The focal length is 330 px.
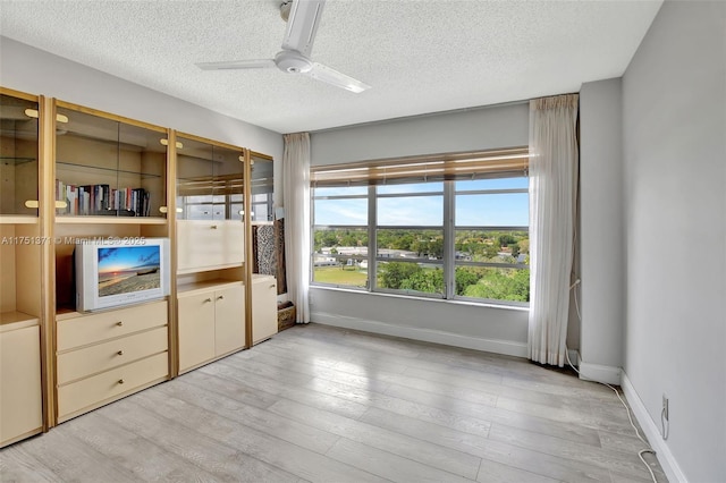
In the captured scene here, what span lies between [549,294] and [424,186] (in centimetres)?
183

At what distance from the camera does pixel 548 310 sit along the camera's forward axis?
10.9ft

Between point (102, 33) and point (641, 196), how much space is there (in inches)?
153

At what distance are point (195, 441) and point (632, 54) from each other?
4.13m

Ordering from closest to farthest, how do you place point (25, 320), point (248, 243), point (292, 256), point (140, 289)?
point (25, 320) < point (140, 289) < point (248, 243) < point (292, 256)

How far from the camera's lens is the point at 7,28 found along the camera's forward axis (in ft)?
7.22

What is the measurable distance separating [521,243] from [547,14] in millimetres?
2250

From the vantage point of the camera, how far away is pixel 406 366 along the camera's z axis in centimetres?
330

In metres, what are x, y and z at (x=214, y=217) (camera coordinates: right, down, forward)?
(-1.56, -0.26, 3.50)

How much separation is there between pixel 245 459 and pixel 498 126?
3711 mm

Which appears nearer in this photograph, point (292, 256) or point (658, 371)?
point (658, 371)

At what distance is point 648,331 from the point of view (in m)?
2.22

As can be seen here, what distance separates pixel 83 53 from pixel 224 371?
288cm

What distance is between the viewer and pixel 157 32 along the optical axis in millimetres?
2230

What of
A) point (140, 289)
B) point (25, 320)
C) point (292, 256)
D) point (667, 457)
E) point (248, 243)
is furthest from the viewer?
point (292, 256)

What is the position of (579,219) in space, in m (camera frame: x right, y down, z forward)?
(2.11, -0.22, 3.24)

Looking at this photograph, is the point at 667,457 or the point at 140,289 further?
the point at 140,289

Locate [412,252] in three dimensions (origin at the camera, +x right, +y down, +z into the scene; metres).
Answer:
(0.63, 0.14, 4.26)

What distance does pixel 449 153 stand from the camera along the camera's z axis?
12.5 feet

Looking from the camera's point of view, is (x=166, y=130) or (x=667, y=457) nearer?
(x=667, y=457)

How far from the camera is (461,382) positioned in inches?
117

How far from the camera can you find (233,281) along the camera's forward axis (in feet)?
12.5

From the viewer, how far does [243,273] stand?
3838mm
